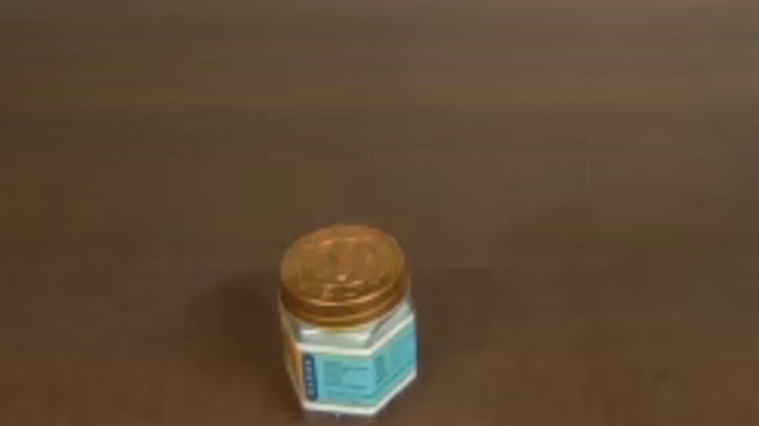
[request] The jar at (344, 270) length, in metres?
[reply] 0.060 metres
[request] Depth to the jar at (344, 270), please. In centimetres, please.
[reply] 30.8 centimetres
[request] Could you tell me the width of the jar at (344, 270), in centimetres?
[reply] 4.1 centimetres
